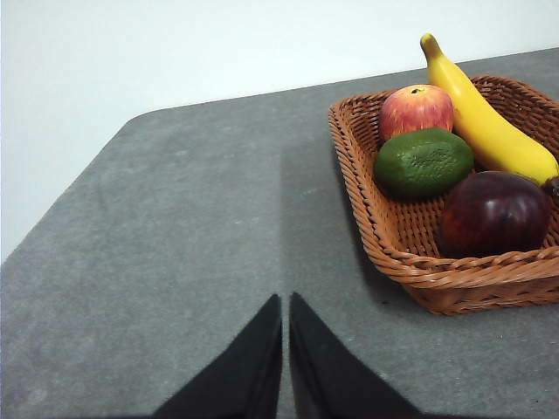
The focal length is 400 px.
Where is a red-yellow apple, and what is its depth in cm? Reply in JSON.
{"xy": [417, 106], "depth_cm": 35.6}
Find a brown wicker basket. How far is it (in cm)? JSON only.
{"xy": [517, 100], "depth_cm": 38.8}
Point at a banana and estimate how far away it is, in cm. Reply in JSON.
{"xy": [501, 147], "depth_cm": 32.5}
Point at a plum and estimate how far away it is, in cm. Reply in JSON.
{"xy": [498, 211], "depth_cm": 23.5}
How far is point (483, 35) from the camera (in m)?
0.663
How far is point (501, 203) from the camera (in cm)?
23.6
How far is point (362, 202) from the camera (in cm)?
26.9
